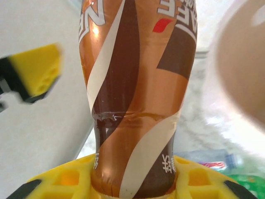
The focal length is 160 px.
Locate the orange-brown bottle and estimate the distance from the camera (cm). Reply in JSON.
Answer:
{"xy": [136, 83], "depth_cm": 6.1}

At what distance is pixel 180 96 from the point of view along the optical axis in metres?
0.07

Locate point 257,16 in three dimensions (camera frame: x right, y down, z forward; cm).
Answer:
(18.1, -12.1, 23.3)

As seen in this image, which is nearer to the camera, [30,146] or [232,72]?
[232,72]

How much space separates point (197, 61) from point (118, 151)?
600mm

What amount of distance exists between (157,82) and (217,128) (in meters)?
0.45

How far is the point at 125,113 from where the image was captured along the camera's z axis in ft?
0.20

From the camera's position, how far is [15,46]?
542mm

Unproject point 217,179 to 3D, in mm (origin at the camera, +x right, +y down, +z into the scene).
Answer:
(34, 32, 65)

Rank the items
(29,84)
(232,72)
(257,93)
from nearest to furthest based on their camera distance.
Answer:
(29,84), (232,72), (257,93)

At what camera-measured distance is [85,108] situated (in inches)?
30.78

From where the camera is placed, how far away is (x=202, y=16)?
471mm

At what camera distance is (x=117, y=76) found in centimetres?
6.1

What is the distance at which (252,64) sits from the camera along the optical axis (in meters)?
0.29

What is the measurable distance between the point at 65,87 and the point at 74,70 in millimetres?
84

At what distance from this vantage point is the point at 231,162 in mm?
356

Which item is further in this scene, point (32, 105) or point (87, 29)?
point (32, 105)

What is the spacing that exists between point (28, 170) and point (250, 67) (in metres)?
0.79
